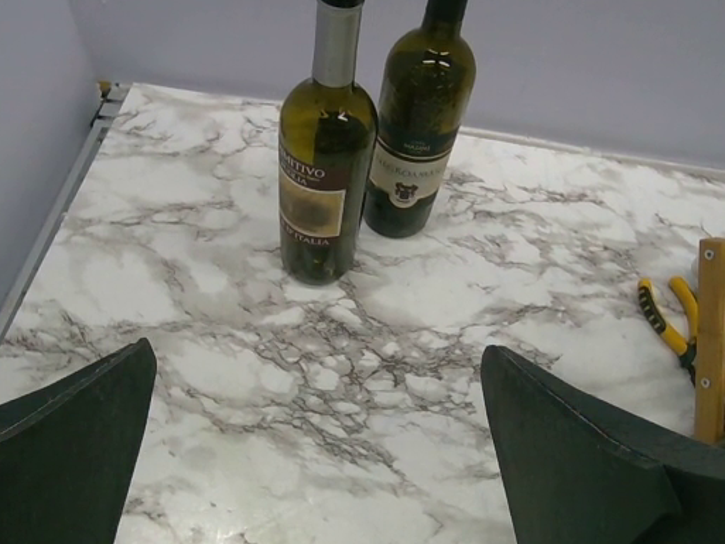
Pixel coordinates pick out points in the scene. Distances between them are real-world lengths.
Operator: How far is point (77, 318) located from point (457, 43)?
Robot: I get 407 millimeters.
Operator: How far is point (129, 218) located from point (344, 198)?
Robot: I get 261 millimeters.
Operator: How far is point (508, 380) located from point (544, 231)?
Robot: I get 527 millimeters.
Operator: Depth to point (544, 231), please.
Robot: About 622 millimeters from the camera.
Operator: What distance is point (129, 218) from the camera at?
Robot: Close to 566 millimeters.
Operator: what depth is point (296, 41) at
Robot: Around 631 millimeters.
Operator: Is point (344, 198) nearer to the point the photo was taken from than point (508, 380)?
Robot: no
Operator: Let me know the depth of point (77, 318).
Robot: That's 499 millimeters.
